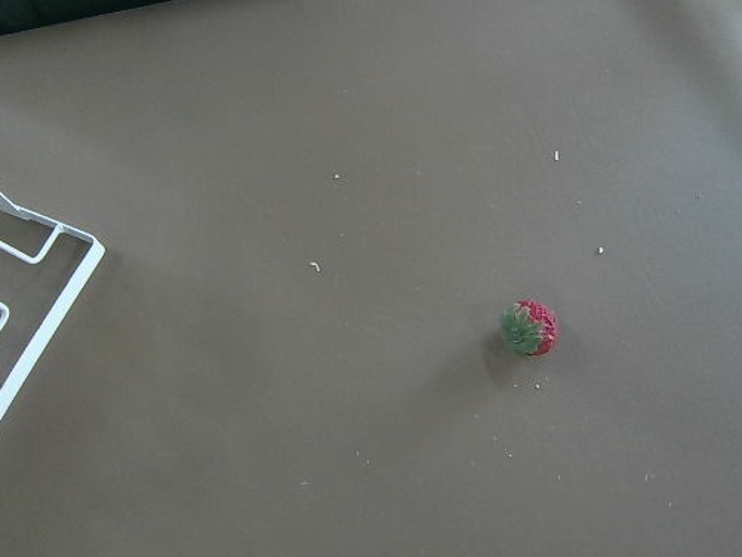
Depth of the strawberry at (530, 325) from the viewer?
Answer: Somewhere near 37.7 centimeters.
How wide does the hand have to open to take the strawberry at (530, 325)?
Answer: 3.0 centimeters, roughly.
